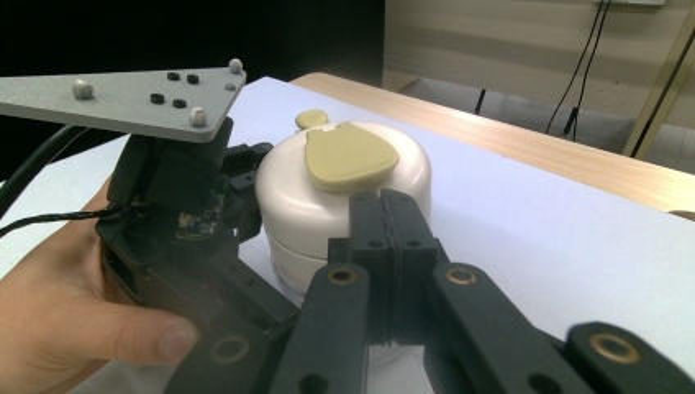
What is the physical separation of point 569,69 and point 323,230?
54.96 inches

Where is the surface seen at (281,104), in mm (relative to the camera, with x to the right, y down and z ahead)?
(-89, -124, 480)

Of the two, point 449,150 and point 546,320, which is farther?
point 449,150

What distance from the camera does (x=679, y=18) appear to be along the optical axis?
3.257 feet

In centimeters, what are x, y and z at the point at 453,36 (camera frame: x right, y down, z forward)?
(41.6, -62.4, 138.9)

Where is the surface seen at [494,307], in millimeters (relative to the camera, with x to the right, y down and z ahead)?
(25, 19, 60)

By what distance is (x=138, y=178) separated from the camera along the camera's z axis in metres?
0.123

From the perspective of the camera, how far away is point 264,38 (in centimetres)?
93.9

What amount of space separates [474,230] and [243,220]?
0.563 feet

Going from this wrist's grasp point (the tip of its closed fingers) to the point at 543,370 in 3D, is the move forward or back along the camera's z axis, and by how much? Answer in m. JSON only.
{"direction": "back", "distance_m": 0.065}

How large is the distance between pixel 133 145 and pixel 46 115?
0.025 metres

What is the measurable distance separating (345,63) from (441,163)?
1.009 meters

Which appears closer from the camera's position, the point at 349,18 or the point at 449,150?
the point at 449,150

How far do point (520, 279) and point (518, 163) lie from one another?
138mm

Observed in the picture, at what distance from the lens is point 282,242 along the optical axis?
14.5 cm

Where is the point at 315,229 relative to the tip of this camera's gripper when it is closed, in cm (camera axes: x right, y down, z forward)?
(-2.0, 0.5, 2.0)

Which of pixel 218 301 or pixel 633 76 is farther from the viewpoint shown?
pixel 633 76

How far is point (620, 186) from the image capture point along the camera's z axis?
32.9 cm

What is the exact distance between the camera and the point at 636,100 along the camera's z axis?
1148 mm

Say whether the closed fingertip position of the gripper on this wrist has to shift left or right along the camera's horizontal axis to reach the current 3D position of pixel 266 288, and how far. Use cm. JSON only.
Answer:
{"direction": "left", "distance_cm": 4.0}

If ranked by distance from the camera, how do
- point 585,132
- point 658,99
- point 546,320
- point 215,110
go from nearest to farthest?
point 215,110 → point 546,320 → point 658,99 → point 585,132

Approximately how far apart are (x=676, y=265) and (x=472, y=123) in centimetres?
25.5

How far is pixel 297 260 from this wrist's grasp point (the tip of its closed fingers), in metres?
0.047

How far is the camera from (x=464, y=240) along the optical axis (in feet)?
0.867

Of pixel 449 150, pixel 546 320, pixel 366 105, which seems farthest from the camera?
pixel 366 105

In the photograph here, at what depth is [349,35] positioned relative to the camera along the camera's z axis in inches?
47.97

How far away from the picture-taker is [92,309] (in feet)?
0.432
